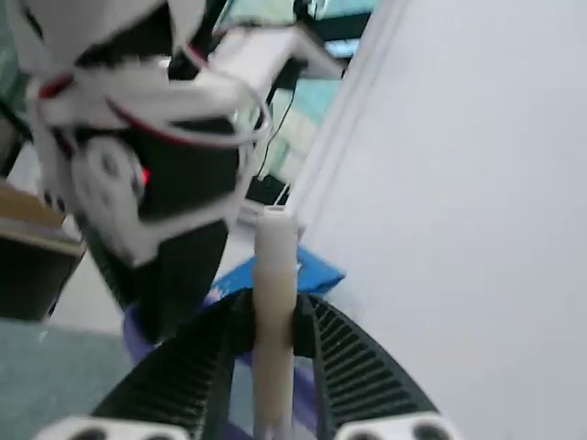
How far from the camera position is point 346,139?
697mm

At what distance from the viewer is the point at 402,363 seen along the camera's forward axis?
1.610ft

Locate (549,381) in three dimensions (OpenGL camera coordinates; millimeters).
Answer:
(238, -155, -399)

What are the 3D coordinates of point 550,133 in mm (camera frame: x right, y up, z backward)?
(292, 103, -489)

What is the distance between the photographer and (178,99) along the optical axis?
0.375 feet

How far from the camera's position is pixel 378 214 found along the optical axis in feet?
1.96

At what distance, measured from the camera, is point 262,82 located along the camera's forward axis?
14.6 centimetres

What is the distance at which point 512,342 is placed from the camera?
43.0 centimetres

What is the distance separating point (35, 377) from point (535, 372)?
1.641ft

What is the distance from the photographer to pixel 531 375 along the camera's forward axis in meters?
0.41

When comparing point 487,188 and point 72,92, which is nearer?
point 72,92

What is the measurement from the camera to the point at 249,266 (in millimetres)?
642

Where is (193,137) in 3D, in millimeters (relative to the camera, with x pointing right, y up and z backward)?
(-30, 23, -115)

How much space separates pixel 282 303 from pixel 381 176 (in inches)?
20.62

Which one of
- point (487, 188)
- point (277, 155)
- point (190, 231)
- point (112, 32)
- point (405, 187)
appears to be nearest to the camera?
point (112, 32)

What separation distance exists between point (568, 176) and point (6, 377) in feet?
2.02

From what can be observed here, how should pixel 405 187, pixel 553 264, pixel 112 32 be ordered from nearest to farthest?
pixel 112 32, pixel 553 264, pixel 405 187

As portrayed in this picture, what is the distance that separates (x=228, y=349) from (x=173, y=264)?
0.130 feet

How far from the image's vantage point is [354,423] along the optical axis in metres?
0.07

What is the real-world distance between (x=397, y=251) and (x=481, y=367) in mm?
172

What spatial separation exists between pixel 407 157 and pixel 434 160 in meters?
0.04

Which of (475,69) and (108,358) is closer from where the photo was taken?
(108,358)
